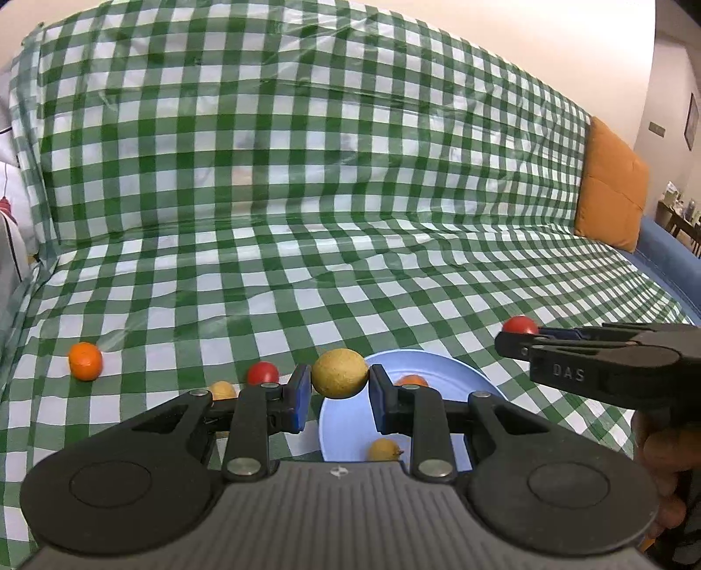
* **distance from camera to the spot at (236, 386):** 0.301 metres
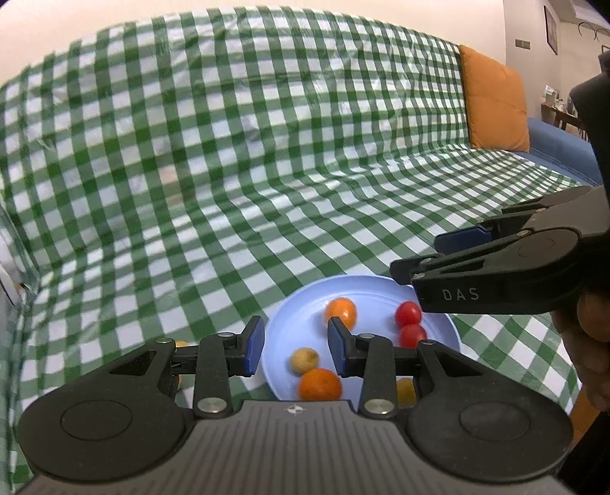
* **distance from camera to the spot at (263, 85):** 0.523 metres
